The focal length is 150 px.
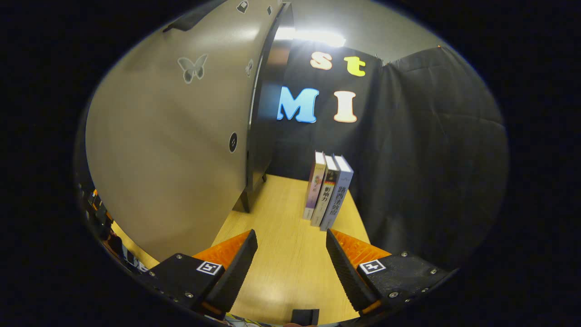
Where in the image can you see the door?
[168, 136]

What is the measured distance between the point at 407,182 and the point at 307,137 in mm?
679

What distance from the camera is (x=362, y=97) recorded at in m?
0.856

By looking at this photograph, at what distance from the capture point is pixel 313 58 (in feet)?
2.780

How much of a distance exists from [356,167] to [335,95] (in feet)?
1.925

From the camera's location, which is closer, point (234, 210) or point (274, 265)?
point (274, 265)

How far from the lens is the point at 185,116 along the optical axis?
0.408ft

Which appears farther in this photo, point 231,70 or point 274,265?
point 274,265

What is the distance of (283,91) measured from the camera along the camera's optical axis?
2.834ft

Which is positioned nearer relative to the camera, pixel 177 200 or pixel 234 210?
pixel 177 200

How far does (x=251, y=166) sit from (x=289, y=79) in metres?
0.859

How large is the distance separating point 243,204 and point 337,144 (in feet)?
2.299

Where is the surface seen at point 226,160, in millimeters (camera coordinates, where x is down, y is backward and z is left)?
(-14, -266, 127)

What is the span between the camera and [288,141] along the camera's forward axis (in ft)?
2.945

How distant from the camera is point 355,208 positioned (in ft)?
1.869

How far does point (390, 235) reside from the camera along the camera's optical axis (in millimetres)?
614

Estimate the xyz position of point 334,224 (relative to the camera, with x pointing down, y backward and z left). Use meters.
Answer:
(0.240, -0.476, -0.159)

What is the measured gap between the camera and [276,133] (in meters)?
0.890
